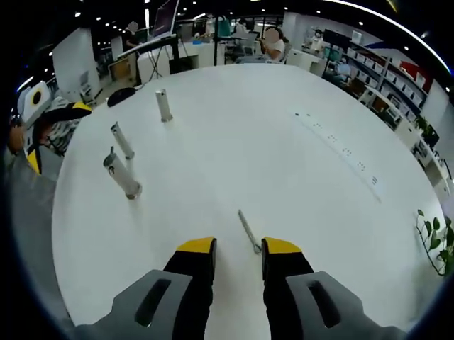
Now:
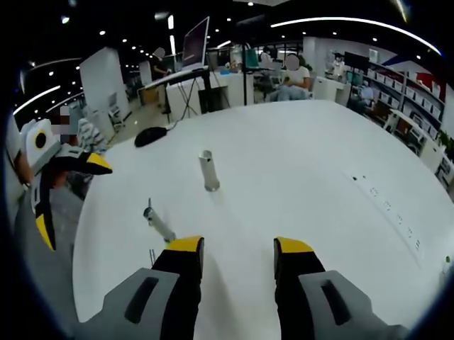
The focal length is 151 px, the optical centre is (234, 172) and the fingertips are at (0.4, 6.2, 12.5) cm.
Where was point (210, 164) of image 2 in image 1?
[164, 98]
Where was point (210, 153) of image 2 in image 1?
[167, 91]
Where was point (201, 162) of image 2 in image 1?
[157, 97]
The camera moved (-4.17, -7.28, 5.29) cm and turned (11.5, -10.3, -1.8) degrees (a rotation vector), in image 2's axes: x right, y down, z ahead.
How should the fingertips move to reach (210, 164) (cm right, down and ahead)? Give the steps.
Match in image 1: (164, 98)
Lens distortion: too large to triangulate
Depth ~ 21.0 cm
Right of the camera = (x - centre x) * depth / focal length = (210 - 234) * 21.0 / 151 = -3.3 cm
Down from the camera = (y - centre y) * depth / focal length = (164 - 172) * 21.0 / 151 = -1.1 cm
Offset = (right, down, depth) - fingertips = (-3.3, -1.1, 21.0) - (0.4, 6.2, 12.5) = (-3.7, -7.3, 8.5) cm
Would the fingertips close on that exact spot? no
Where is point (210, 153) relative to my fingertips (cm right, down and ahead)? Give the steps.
Match in image 1: (167, 91)
Lens distortion: too large to triangulate
Depth ~ 20.7 cm
Right of the camera = (x - centre x) * depth / focal length = (210 - 234) * 20.7 / 151 = -3.3 cm
Down from the camera = (y - centre y) * depth / focal length = (153 - 172) * 20.7 / 151 = -2.6 cm
Offset = (right, down, depth) - fingertips = (-3.3, -2.6, 20.7) - (0.4, 6.2, 12.5) = (-3.7, -8.8, 8.2) cm
Would the fingertips close on that exact spot? no
